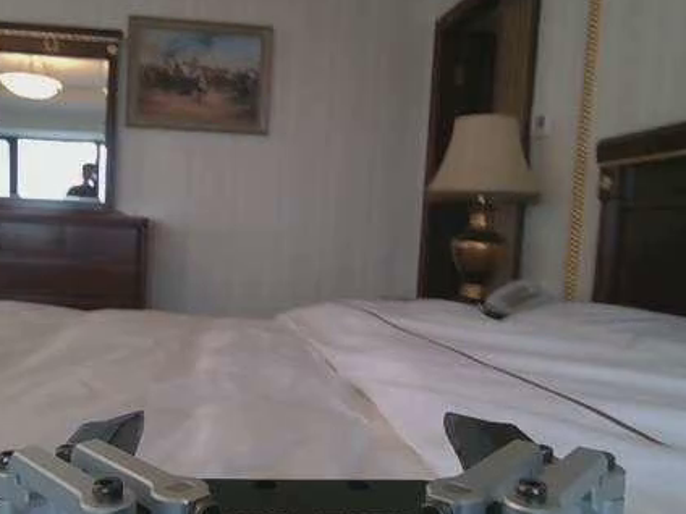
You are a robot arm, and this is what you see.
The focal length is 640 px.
Has point [272, 157] got more than 5m of space between it and the camera? no
How far into the scene is point [139, 288], counting from the camera? I'd estimate 3.03m.
Give the depth of point [220, 89] relative to the camera. Its depth is about 3.54m.
How far back from the lens is point [5, 180]? The camera is 3.26m from point [5, 180].
Has point [170, 120] got more than 7m of space between it and the camera? no
What's the depth of point [271, 76] in this frame? Its depth is about 3.61m.
